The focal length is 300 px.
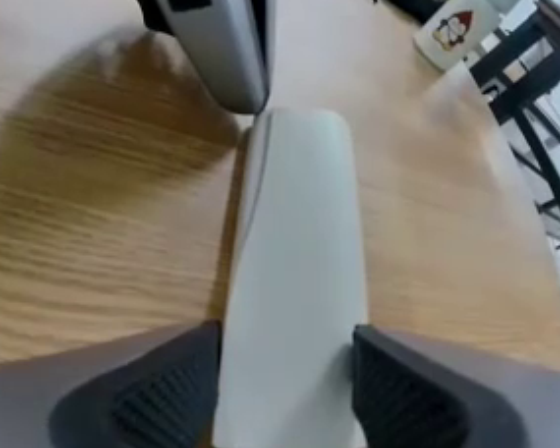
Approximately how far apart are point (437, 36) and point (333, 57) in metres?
0.25

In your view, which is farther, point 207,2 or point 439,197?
point 439,197

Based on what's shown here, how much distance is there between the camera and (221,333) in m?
0.12

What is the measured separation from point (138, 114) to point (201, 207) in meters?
0.06

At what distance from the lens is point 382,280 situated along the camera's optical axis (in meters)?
0.18

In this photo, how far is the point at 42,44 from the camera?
0.12 m

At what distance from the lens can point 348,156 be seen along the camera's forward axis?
0.16 m

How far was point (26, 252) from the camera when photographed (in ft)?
0.32

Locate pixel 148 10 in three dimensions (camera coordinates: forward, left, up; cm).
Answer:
(14.1, 8.2, 12.5)

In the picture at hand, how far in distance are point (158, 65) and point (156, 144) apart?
0.06 meters

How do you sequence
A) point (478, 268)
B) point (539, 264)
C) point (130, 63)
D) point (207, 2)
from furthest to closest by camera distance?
point (539, 264)
point (478, 268)
point (130, 63)
point (207, 2)

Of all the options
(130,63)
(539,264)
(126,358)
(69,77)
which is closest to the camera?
(126,358)

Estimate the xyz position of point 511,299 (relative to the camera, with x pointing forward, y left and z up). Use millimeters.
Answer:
(241, -222, -81)

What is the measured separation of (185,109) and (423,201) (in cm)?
19.4

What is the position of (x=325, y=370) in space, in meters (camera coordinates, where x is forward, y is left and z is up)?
(0.115, -0.018, -0.060)

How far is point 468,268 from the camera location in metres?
0.22

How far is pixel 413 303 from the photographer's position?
0.593ft

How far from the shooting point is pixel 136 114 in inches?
5.54

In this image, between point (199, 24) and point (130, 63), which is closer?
point (199, 24)

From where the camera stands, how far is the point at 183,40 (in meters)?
0.12

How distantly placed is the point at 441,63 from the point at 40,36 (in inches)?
19.88

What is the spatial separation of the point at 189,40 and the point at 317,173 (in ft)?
0.29

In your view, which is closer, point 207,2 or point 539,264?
point 207,2
